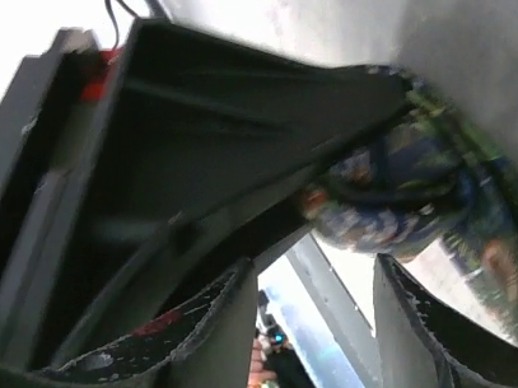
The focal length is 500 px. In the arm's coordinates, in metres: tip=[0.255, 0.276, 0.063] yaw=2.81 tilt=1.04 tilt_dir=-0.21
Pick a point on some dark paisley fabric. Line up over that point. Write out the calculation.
Dark paisley fabric: pixel (433, 180)
Spot straight below the gripper: (336, 252)
Error right in the picture: about 0.005 m
Error up in the picture: about 0.024 m
Picture right, in the arm's axes = (cos(yaw), sin(yaw)) = (cos(2.81), sin(2.81)) = (-0.946, 0.326)
Picture up, in the arm's axes = (-sin(yaw), cos(yaw)) = (-0.326, -0.946)
Move = error right * picture right + error up * picture up = 0.005 * (-0.946, 0.326) + 0.024 * (-0.326, -0.946) = (-0.013, -0.021) m
New position = tip + move = (0.255, 0.276) + (-0.013, -0.021) = (0.242, 0.255) m
Length of the move = sqrt((-0.013)^2 + (-0.021)^2) = 0.025 m
Lined up to begin with (within 0.02 m)? 0.025 >= 0.02, so no
